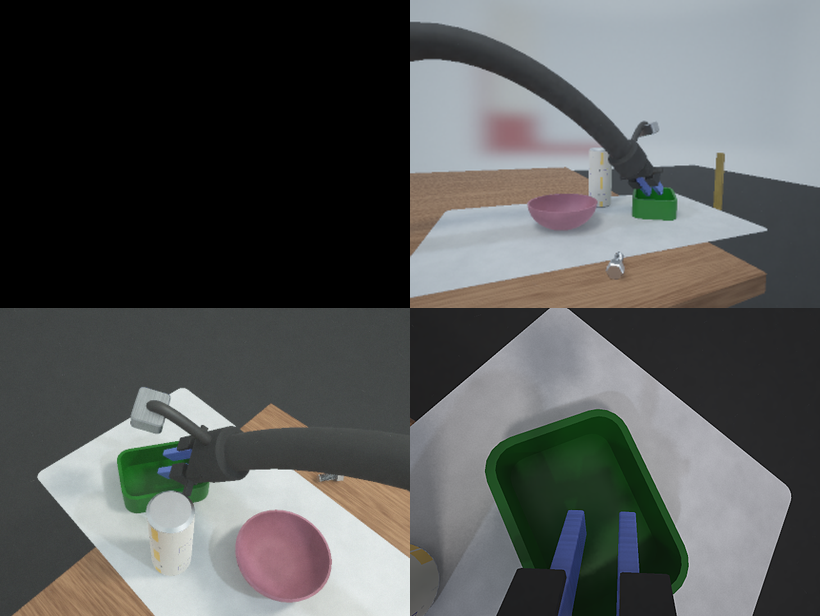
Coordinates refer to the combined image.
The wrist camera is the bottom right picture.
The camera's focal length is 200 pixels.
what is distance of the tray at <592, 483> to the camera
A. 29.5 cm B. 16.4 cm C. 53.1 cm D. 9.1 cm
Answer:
B. 16.4 cm
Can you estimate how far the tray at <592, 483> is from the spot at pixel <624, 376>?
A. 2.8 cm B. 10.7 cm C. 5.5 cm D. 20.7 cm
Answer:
B. 10.7 cm
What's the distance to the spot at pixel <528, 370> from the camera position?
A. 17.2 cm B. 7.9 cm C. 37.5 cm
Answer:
A. 17.2 cm
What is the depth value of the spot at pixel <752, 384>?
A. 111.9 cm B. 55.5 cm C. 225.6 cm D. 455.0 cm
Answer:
A. 111.9 cm
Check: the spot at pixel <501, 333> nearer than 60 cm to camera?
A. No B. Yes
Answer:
A. No
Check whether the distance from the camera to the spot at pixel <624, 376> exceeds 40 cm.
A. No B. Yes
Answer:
A. No
